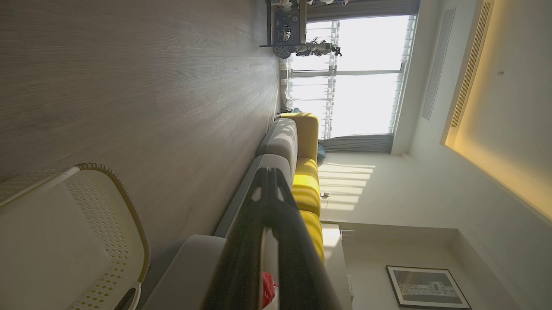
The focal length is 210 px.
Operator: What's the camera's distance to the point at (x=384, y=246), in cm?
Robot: Roughly 243.1cm.
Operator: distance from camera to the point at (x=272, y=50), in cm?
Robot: Roughly 292.9cm.
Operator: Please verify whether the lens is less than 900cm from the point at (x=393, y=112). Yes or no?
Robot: Yes.
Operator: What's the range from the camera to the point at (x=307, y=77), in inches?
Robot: Roughly 148.3in.
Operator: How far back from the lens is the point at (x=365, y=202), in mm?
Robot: Roughly 2722mm.
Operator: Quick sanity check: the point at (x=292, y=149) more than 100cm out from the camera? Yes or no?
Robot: Yes.
